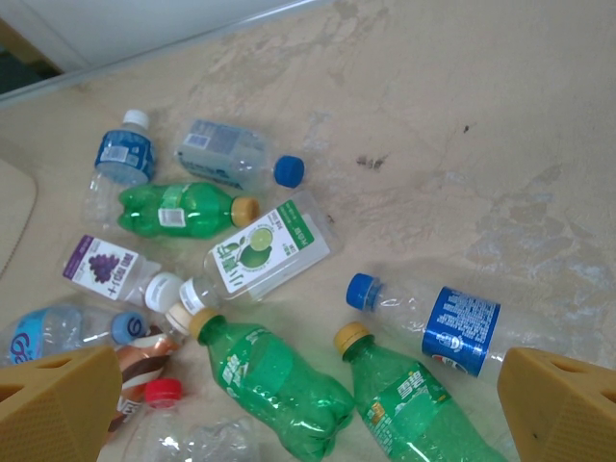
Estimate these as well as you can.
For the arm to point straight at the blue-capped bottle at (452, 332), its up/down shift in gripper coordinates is 11 centimeters down.
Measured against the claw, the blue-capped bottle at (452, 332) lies right.
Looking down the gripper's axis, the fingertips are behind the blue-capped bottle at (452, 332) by 13 centimeters.
